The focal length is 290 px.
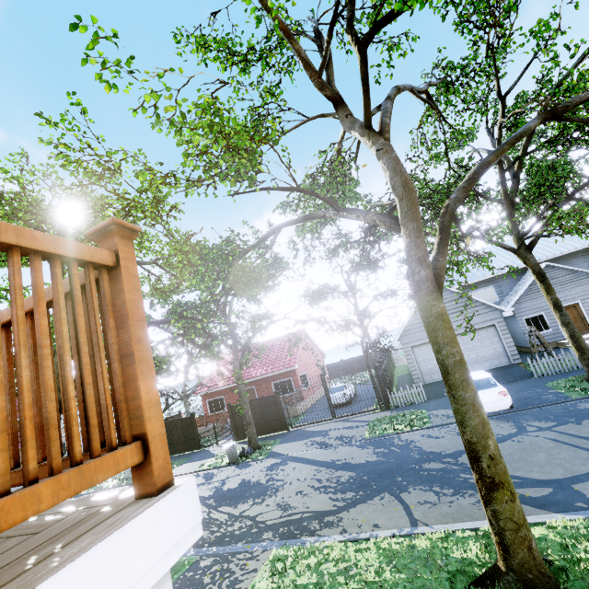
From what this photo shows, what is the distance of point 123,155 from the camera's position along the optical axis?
5668 mm

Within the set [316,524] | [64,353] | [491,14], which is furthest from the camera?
[491,14]

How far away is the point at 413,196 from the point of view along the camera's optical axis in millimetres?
5621

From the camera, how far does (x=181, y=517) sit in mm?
1037

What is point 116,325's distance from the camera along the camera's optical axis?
1184 mm

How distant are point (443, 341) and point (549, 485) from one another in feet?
17.3

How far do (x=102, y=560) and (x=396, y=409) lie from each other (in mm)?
18457

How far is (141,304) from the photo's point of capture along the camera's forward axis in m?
1.25

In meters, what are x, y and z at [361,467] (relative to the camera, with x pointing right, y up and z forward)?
(2.44, -6.33, 10.75)

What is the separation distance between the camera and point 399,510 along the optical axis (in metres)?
7.57

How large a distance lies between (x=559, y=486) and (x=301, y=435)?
41.1 ft

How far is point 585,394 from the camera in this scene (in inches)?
456

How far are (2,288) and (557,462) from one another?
21.2 metres

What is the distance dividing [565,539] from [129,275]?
819 centimetres

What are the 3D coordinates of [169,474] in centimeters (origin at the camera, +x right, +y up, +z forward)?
(-47, -67, 110)

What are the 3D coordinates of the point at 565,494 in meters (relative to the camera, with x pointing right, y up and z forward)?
(5.91, -4.36, 6.42)

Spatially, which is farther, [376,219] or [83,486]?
[376,219]

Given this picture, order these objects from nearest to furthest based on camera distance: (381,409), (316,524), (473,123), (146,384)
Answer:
1. (146,384)
2. (316,524)
3. (473,123)
4. (381,409)

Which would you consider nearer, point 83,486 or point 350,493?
point 83,486

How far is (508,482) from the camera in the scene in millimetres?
4719

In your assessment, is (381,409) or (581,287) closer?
(381,409)

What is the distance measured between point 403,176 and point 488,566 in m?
7.19

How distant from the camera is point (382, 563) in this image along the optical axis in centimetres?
591
